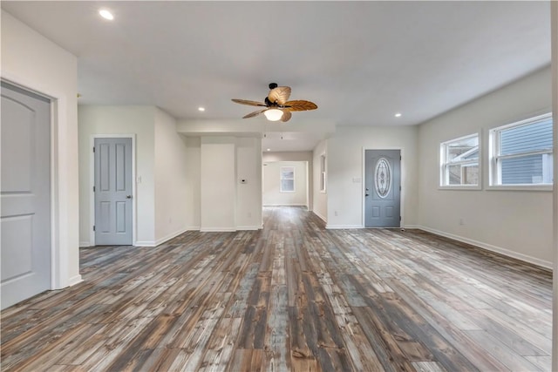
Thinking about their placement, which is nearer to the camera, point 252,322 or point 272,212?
point 252,322

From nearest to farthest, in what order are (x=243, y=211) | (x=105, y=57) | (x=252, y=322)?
(x=252, y=322) < (x=105, y=57) < (x=243, y=211)

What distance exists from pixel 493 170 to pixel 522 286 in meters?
2.23

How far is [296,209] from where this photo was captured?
1059cm

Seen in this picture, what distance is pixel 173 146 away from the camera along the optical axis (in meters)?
5.08

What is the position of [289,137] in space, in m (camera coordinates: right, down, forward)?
(0.30, -1.33, 6.02)

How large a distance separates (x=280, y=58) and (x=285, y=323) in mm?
2861

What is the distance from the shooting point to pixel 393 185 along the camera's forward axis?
5.96 m

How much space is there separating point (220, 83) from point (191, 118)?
2181 millimetres

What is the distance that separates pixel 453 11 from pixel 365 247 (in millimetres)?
3463

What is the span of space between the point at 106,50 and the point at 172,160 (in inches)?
105

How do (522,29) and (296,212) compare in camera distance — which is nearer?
(522,29)

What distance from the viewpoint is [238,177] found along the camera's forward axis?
5980mm

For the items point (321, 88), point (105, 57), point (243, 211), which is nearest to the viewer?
point (105, 57)

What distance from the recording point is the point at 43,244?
2418 mm

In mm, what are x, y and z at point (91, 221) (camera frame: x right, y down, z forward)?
(-3662, 700, 4320)

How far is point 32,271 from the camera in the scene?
2.33 metres

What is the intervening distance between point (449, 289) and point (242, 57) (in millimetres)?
3603

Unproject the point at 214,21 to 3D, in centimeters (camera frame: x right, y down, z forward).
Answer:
(-62, -158, 212)

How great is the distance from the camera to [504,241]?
144 inches

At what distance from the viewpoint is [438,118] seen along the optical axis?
520cm

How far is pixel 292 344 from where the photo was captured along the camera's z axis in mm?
1602

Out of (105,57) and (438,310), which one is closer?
(438,310)
